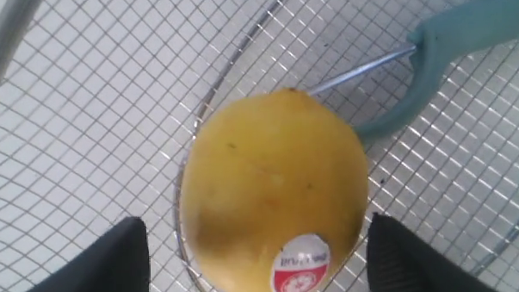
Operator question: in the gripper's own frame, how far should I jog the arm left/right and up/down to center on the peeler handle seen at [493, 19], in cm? Move 8.6 centimetres right and 5.6 centimetres up.
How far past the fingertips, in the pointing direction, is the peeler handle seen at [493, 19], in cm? Around 6.0 centimetres forward.
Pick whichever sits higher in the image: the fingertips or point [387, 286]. The fingertips are higher in the image.
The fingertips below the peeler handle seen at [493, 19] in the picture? Yes.
